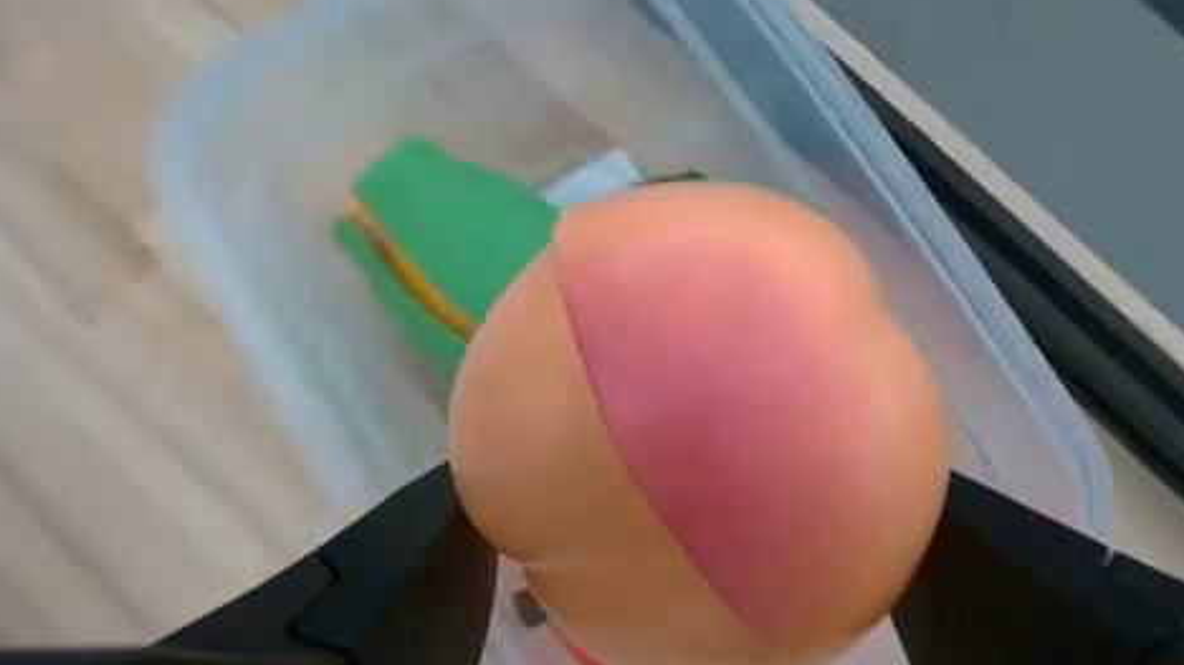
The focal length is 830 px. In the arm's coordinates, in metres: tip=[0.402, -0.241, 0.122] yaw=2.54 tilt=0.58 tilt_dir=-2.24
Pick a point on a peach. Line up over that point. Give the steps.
Peach: at (699, 426)
Where the gripper would land: (699, 480)
Error right in the picture ≈ -0.005 m
Error up in the picture ≈ 0.002 m
Picture right, in the arm's axes = (cos(yaw), sin(yaw)) = (cos(2.54), sin(2.54)) = (-0.824, 0.566)
Picture up, in the arm's axes = (-sin(yaw), cos(yaw)) = (-0.566, -0.824)
Move = error right · picture right + error up · picture up = -0.005 · (-0.824, 0.566) + 0.002 · (-0.566, -0.824) = (0.003, -0.004) m
Goal = tip + move = (0.402, -0.241) + (0.003, -0.004) = (0.405, -0.245) m
Distance to move = √(0.003² + (-0.004)²) = 0.005 m
Already lined up (within 0.02 m)? 0.005 < 0.02, so yes
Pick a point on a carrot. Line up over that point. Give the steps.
Carrot: at (446, 251)
Where the gripper would land: (699, 480)
Error right in the picture ≈ -0.048 m
Error up in the picture ≈ 0.056 m
Picture right, in the arm's axes = (cos(yaw), sin(yaw)) = (cos(2.54), sin(2.54)) = (-0.824, 0.566)
Picture up, in the arm's axes = (-sin(yaw), cos(yaw)) = (-0.566, -0.824)
Move = error right · picture right + error up · picture up = -0.048 · (-0.824, 0.566) + 0.056 · (-0.566, -0.824) = (0.008, -0.073) m
Goal = tip + move = (0.402, -0.241) + (0.008, -0.073) = (0.410, -0.314) m
Distance to move = √(0.008² + (-0.073)²) = 0.073 m
Already lined up (within 0.02 m)? 0.073 ≥ 0.02, so no
